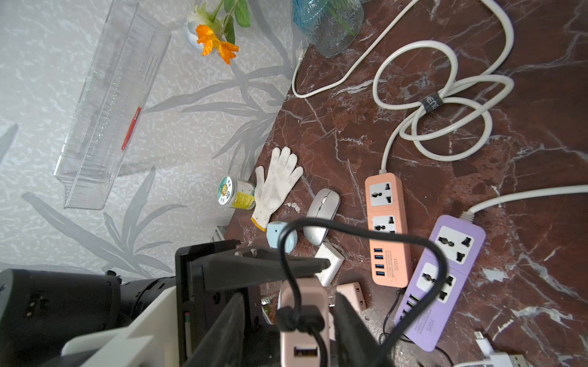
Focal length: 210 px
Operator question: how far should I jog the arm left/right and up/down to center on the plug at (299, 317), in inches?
0.2 inches right; 0.6 inches down
